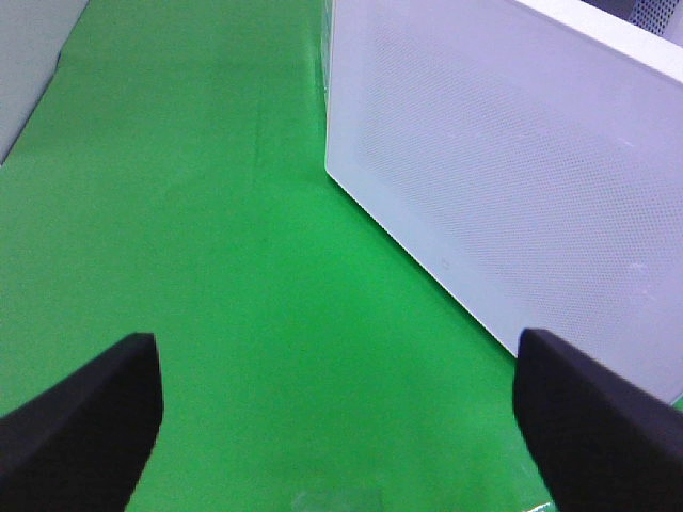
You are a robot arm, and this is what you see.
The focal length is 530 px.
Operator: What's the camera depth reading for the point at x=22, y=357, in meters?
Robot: 0.388
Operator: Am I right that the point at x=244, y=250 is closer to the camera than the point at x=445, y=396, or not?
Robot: No.
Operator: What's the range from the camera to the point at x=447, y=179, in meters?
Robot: 0.374
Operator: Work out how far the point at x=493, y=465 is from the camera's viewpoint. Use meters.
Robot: 0.347
